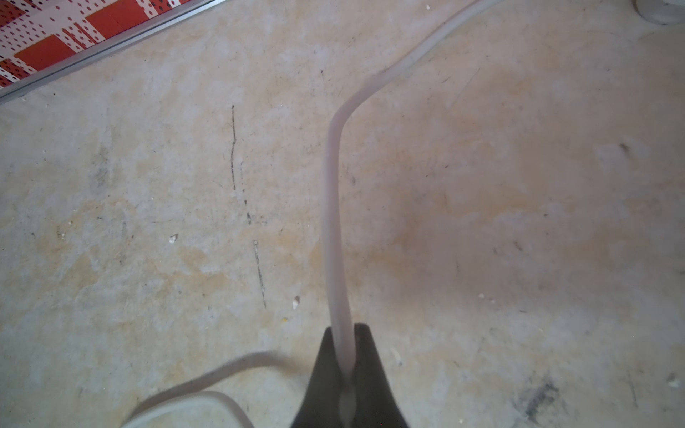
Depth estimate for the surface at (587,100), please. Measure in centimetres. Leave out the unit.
13.4

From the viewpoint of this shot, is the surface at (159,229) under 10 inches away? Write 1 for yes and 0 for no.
1

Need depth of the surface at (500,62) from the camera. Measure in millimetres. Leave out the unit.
149

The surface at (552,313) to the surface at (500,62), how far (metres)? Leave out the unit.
0.138

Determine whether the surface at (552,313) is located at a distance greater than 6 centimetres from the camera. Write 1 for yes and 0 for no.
1

